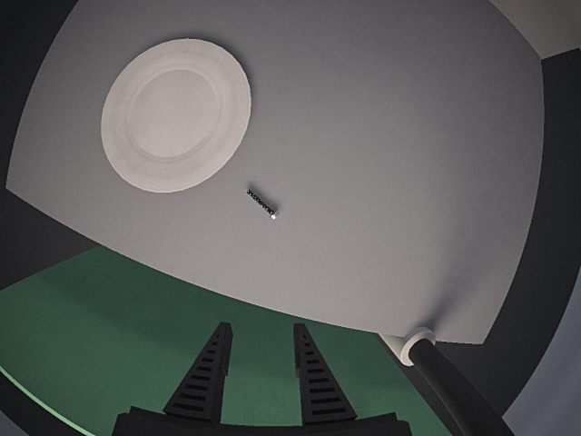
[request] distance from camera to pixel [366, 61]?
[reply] 0.348 m
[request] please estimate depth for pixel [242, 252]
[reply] 0.364 m
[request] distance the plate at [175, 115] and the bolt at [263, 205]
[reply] 0.192 m
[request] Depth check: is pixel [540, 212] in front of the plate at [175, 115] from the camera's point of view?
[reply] no
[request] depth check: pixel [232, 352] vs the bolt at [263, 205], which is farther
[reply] pixel [232, 352]
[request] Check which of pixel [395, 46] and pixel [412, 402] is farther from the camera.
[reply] pixel [412, 402]
